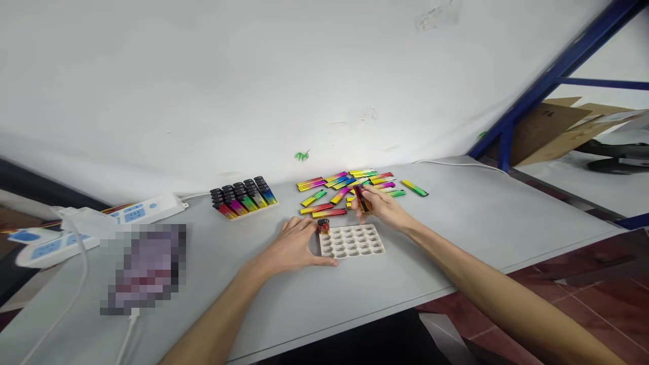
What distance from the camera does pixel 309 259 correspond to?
26.6 centimetres

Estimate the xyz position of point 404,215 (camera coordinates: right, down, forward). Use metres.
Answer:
(0.136, 0.077, 0.285)

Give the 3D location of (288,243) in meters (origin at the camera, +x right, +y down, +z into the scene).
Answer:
(-0.064, 0.132, 0.265)

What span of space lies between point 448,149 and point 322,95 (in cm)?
51.7

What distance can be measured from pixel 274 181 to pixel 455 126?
1.875 feet

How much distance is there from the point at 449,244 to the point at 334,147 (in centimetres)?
35.5

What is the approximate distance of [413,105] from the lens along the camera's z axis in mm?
379

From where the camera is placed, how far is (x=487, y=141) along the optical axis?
1.842 ft

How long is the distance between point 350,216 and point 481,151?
0.624m

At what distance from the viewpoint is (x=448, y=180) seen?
596 millimetres

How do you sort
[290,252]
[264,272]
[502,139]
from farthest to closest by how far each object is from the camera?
[502,139] → [290,252] → [264,272]

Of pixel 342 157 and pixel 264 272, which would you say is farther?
pixel 342 157

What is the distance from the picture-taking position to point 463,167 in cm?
57.0

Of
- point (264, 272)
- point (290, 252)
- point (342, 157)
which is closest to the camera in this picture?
point (264, 272)

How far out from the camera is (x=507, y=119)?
19.58 inches

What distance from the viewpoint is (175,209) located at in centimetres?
38.4

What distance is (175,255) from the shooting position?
333 mm

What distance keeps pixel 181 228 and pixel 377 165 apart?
1.835 feet

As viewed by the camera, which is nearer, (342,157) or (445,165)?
(342,157)

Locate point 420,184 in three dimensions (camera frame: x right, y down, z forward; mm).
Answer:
(364, 7, 634)

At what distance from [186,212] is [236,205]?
0.166 meters

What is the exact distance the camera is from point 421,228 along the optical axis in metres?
0.274
